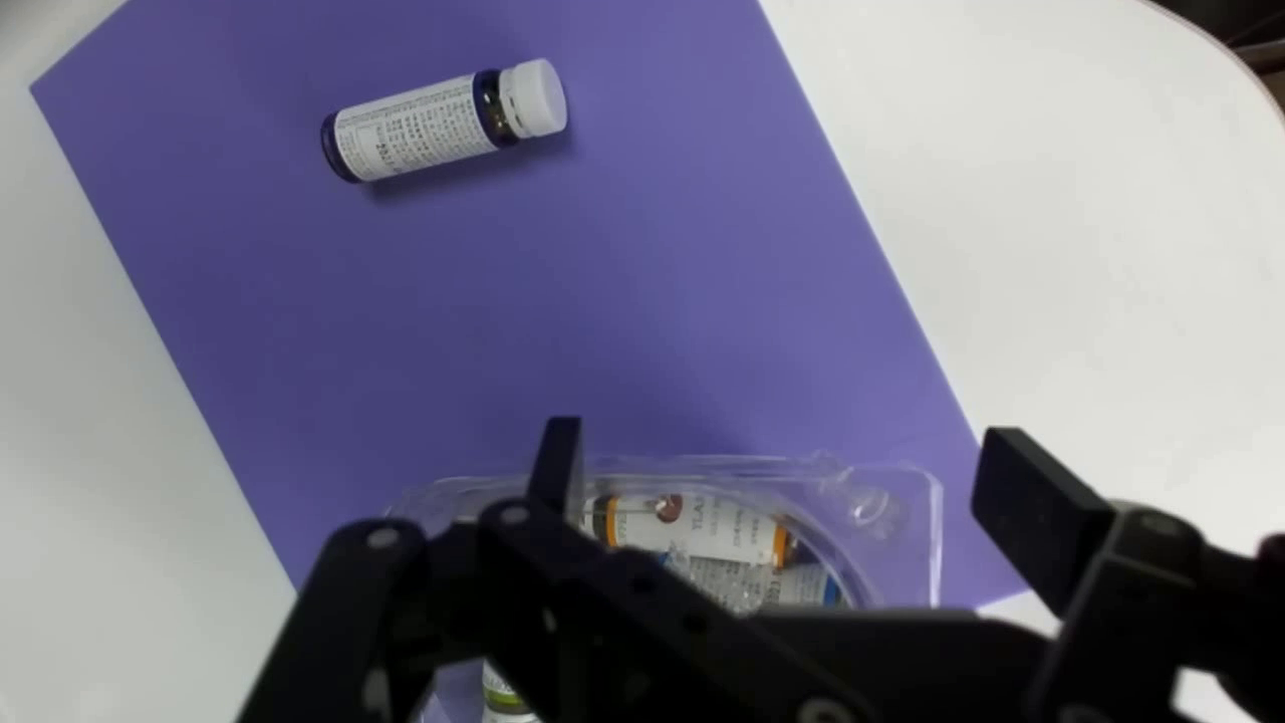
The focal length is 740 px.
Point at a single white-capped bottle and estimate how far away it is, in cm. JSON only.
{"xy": [421, 129], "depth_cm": 23.3}
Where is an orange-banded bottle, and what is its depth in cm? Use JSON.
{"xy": [693, 527], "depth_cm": 23.1}
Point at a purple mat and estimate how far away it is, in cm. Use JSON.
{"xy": [603, 301], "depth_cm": 25.3}
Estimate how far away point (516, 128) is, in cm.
23.1
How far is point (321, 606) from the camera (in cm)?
9.3
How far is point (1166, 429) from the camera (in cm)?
21.8
